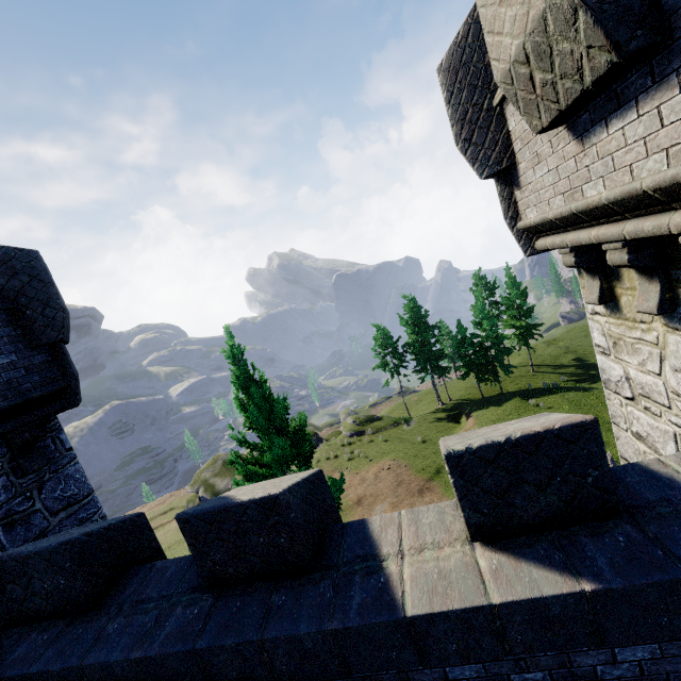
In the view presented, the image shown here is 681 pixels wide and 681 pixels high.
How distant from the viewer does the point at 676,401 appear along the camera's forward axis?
3.86 m

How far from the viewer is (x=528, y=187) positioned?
467 centimetres

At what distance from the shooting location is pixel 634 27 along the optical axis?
7.26 feet

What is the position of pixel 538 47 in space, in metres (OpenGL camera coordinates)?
(1.61, 2.37, -2.75)

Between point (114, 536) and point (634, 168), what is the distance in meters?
7.22

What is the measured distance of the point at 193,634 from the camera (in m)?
3.39

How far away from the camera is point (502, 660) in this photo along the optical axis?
2.81m

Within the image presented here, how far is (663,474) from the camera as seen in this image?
3.34 metres

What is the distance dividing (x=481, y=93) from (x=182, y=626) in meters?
7.49

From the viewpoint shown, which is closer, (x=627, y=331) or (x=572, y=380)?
(x=627, y=331)

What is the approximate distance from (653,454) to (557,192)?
3733 mm

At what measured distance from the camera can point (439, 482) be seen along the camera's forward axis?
26.6 metres

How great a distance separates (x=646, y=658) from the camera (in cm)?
263

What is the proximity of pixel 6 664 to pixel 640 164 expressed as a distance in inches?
317

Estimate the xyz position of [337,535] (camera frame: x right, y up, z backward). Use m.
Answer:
(-0.03, -2.32, -4.04)

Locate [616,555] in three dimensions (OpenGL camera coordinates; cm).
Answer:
(223, -174, -274)

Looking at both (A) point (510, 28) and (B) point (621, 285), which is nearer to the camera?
(A) point (510, 28)

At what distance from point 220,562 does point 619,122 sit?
567 cm

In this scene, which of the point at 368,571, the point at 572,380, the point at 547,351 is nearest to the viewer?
the point at 368,571

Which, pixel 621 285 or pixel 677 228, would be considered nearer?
pixel 677 228

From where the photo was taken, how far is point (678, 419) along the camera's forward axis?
12.8 feet

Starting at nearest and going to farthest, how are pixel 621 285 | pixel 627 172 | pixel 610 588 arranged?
pixel 610 588, pixel 627 172, pixel 621 285

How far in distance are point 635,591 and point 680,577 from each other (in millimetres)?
313
